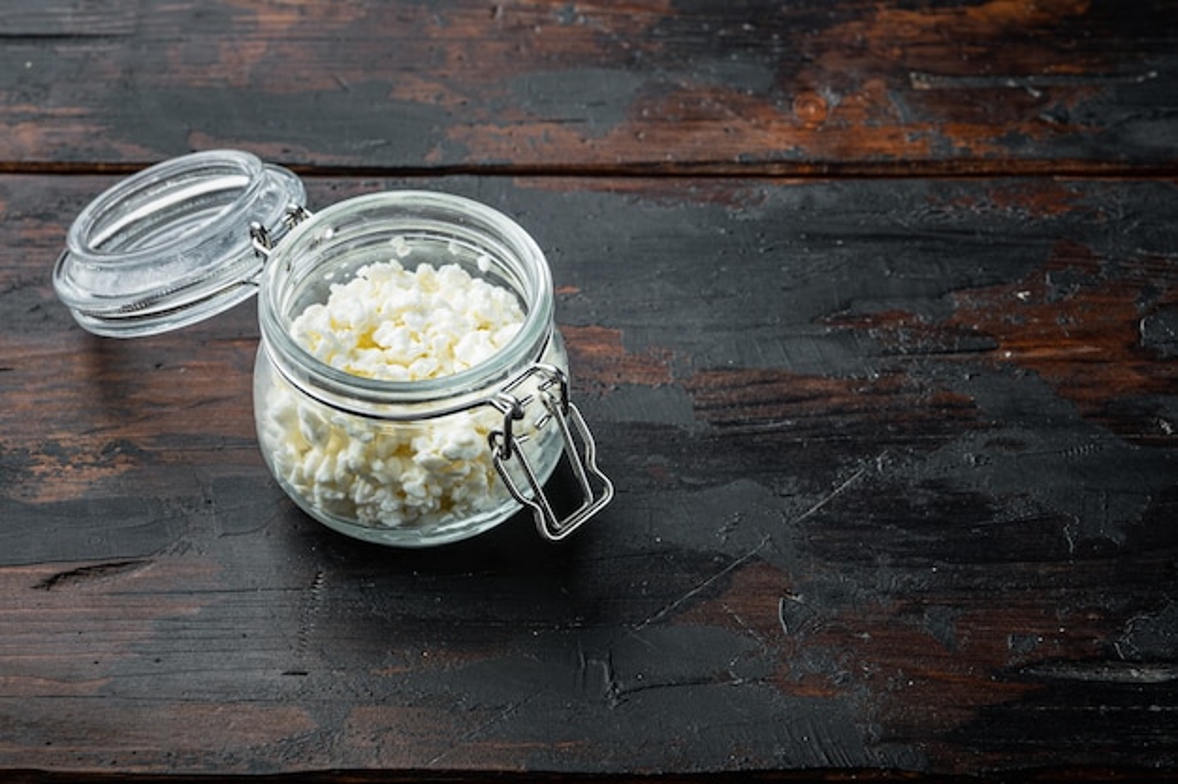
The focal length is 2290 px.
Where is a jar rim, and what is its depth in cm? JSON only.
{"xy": [416, 390], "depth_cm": 65.9}
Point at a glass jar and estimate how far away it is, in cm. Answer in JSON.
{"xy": [322, 403], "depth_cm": 67.3}
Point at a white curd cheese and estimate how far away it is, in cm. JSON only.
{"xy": [392, 350], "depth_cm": 68.5}
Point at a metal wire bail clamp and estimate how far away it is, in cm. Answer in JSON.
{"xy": [571, 454], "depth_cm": 68.2}
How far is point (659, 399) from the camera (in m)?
0.763
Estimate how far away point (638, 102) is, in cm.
87.7
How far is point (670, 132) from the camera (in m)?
0.864
